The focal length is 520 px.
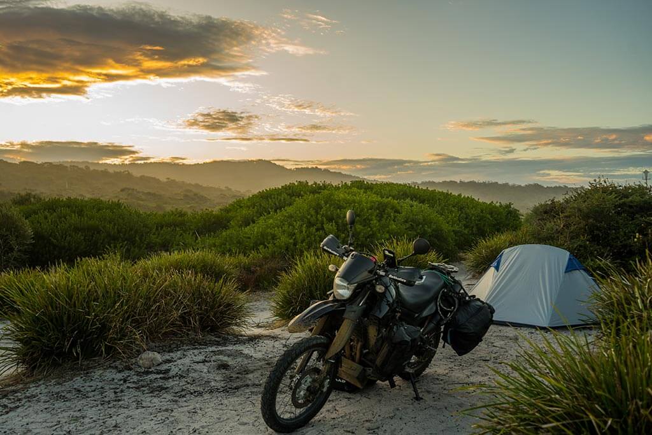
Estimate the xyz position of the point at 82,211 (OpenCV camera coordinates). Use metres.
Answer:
(-8.56, -0.20, 18.33)

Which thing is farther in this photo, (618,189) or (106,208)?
(106,208)

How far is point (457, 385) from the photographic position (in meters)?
6.25

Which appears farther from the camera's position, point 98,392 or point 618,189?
point 618,189

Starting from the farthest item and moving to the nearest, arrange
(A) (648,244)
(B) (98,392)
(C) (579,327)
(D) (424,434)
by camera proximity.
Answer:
(A) (648,244) → (C) (579,327) → (B) (98,392) → (D) (424,434)

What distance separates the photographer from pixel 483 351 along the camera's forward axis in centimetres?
765

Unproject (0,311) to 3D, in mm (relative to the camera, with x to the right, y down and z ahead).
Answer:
(-5966, 1726, 9547)

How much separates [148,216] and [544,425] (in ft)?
63.3

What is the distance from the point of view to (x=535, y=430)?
335cm

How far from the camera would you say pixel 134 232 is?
1762 centimetres

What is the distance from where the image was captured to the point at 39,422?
17.3ft

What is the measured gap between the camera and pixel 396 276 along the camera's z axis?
5180 millimetres

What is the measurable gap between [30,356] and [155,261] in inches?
171

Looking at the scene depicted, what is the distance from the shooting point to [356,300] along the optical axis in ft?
16.2

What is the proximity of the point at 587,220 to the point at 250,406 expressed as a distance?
941 centimetres

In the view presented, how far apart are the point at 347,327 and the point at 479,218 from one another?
19.0m

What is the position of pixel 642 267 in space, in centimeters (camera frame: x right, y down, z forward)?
(432, 69, 713)

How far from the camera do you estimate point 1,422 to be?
529cm

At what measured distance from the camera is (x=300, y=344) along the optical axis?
475 cm

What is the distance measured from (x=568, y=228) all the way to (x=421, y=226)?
18.0ft

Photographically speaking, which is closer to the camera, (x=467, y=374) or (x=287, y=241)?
(x=467, y=374)

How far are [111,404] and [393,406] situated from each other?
3048 mm

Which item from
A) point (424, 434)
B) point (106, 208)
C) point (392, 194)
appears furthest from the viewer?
point (392, 194)
